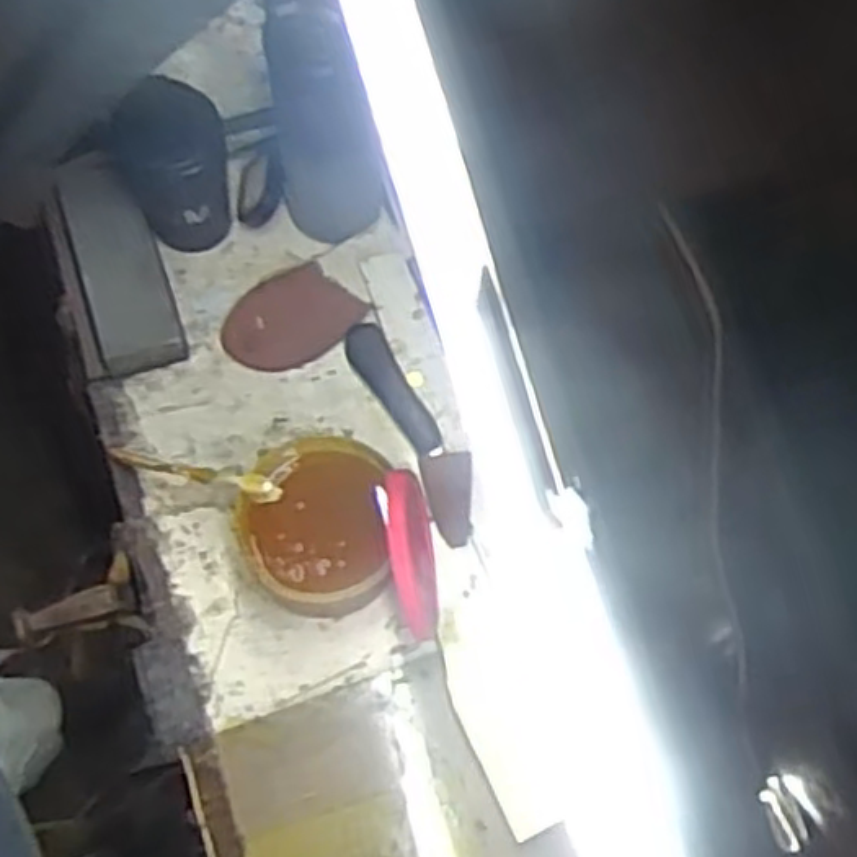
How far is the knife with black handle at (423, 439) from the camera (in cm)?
85.7
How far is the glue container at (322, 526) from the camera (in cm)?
77.5
